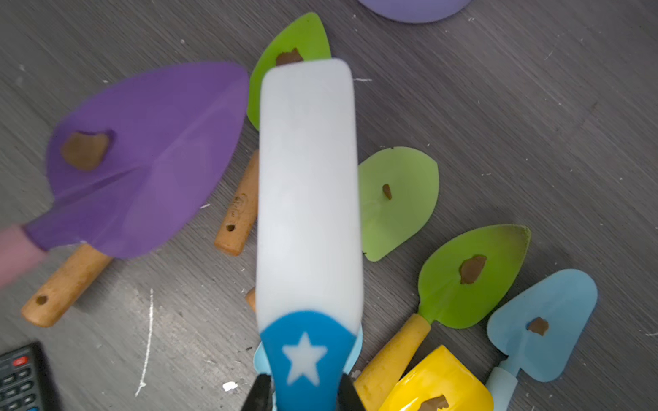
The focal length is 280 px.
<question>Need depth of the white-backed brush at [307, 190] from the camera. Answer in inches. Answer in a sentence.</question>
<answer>In camera coordinates, the white-backed brush at [307, 190] has a depth of 3.4 in.</answer>
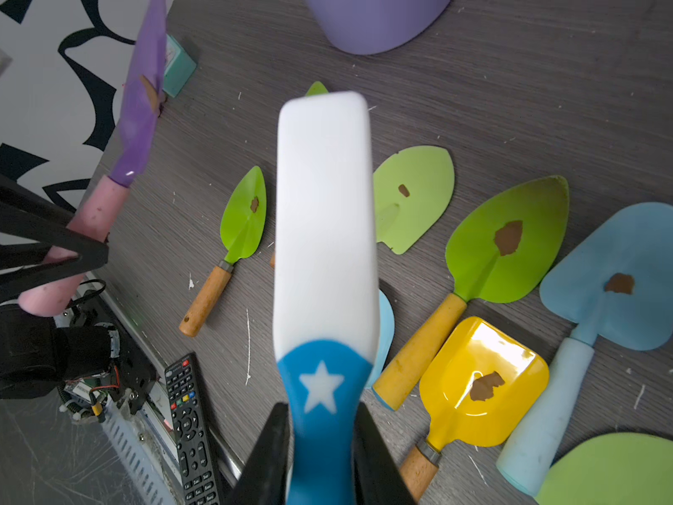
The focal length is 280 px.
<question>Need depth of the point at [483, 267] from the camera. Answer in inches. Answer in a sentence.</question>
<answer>In camera coordinates, the point at [483, 267] has a depth of 9.4 in.</answer>
